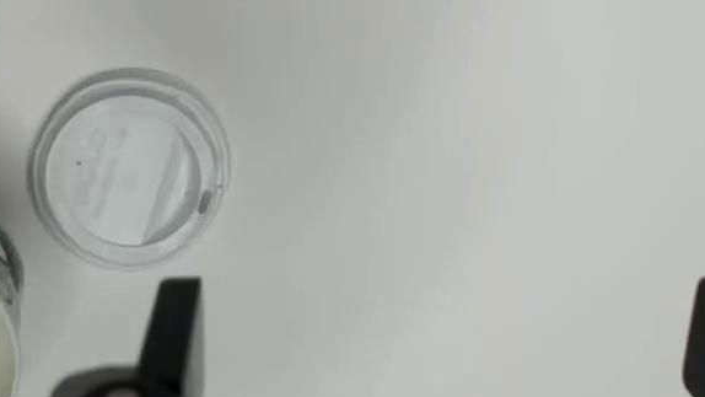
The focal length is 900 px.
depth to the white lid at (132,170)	40.5cm
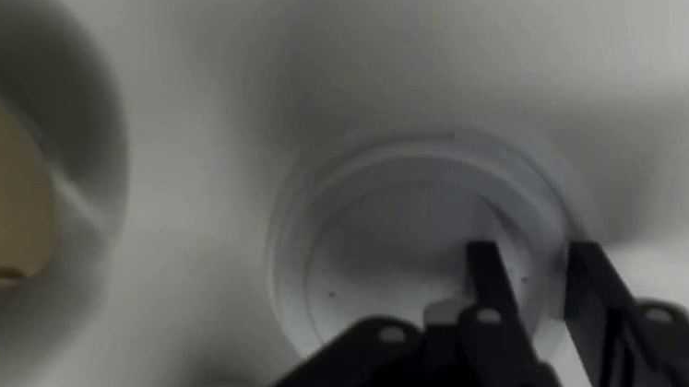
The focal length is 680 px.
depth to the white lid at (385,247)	16.6cm
